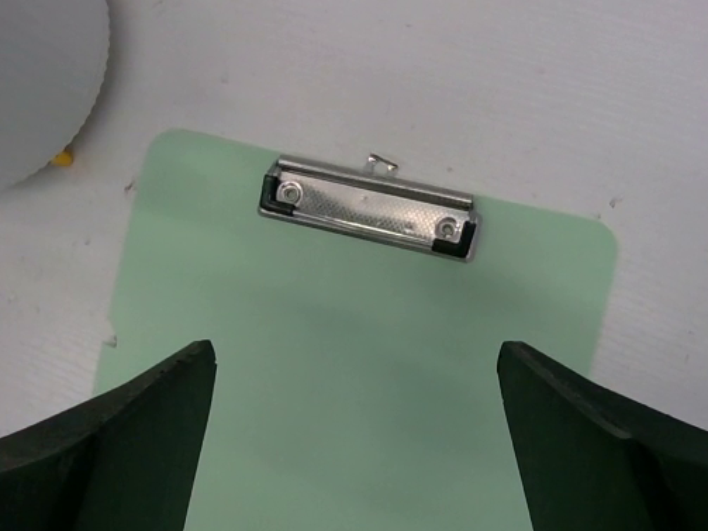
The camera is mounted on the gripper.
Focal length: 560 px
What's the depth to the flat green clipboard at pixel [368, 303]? Around 248 mm.
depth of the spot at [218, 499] Around 256 mm.
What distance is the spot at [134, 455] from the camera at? Around 97 mm.
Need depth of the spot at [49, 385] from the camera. Around 270 mm.
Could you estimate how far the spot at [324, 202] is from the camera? Around 250 mm.
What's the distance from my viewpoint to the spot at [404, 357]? Around 246 mm.
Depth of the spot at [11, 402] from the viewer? Around 272 mm.
